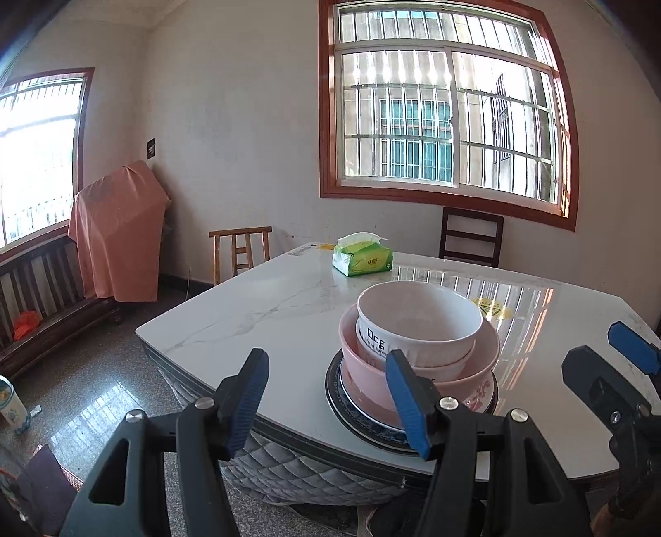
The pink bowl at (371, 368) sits 17.1 cm from the camera.
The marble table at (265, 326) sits 40.4 cm from the camera.
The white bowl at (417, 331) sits 23.6 cm from the camera.
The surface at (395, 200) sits 124.2 cm from the camera.
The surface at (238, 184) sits 156.6 cm from the camera.
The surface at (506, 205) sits 99.9 cm from the camera.
